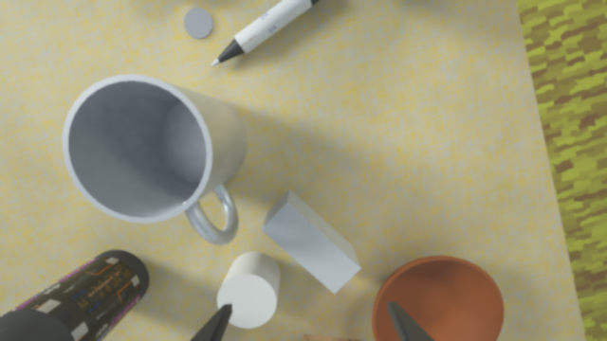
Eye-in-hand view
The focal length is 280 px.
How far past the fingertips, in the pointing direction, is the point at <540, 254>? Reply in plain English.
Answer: Along the tool axis, the point at <540, 254> sits beyond the tool tip by 4.3 inches.
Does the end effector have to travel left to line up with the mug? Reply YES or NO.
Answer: YES
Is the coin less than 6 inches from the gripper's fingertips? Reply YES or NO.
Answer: NO
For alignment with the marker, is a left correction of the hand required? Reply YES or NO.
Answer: YES
